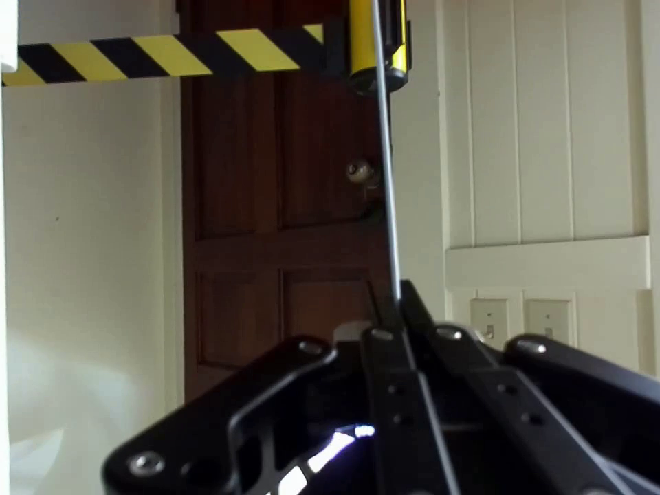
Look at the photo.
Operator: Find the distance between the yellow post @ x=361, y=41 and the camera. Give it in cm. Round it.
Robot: I'd say 56 cm.
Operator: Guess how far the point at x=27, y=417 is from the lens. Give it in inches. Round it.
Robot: Its depth is about 54 in.
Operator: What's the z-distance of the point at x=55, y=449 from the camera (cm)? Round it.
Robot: About 142 cm from the camera.
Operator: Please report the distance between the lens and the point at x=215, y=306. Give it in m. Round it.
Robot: Close to 1.55 m.
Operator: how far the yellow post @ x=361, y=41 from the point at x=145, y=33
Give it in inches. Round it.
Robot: I'd say 58 in.
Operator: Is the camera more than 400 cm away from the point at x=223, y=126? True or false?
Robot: False
